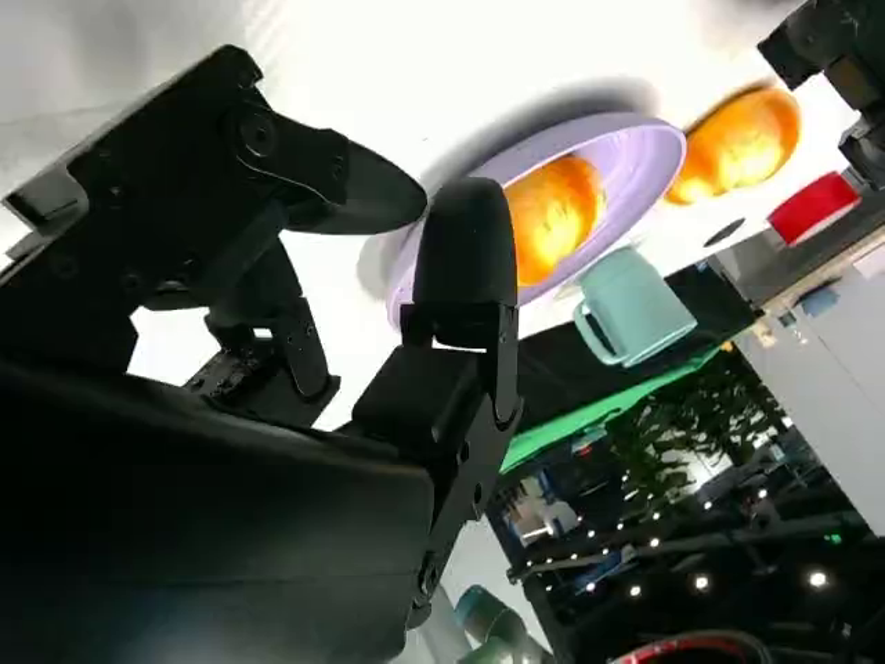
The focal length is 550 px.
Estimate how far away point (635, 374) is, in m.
1.01
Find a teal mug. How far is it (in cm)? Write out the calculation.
Pixel: (640, 314)
Opposite edges: (586, 342), (663, 281)
Span in pixels = √((663 - 586)² + (342 - 281)²) = 98 px
Actual span ≈ 9.2 cm
Depth = focal length × actual span / span in pixels = 550 × 9.2 / 98 = 51.6 cm
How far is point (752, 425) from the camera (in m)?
3.61
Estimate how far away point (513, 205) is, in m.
0.25
